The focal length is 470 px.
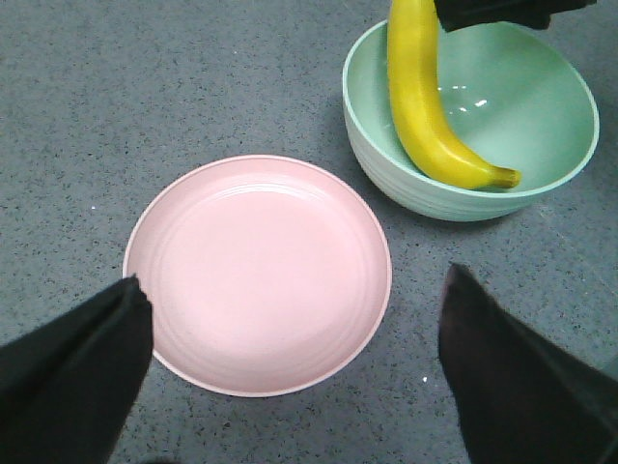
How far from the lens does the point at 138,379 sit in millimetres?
98

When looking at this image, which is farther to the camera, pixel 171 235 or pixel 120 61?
pixel 120 61

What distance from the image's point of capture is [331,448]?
1.018ft

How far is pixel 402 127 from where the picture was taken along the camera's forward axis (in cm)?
38.9

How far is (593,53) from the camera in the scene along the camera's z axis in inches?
22.13

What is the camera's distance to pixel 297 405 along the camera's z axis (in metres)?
0.322

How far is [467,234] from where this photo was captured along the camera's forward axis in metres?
0.409

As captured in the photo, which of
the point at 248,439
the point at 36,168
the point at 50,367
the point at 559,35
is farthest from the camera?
the point at 559,35

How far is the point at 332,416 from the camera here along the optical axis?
0.320 meters

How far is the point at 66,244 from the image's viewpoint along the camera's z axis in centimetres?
37.6

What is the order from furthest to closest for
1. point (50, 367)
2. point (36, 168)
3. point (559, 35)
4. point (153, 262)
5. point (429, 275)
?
point (559, 35), point (36, 168), point (429, 275), point (153, 262), point (50, 367)

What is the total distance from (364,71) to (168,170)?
19.3 cm

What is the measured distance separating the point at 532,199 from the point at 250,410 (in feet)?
0.797

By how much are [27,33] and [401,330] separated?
1.599ft

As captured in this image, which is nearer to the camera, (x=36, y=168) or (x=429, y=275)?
(x=429, y=275)

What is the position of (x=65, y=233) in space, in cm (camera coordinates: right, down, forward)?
(-19.5, 1.8, 38.1)

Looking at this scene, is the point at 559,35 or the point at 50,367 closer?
the point at 50,367

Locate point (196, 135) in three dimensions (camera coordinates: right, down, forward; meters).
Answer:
(-0.107, -0.071, 0.449)

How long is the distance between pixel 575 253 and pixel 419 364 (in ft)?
0.579

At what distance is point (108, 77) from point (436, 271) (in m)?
0.370

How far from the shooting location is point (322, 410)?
1.056 ft

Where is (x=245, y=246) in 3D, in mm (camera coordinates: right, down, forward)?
(-52, 28, 381)

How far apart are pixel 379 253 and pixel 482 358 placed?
0.272 meters
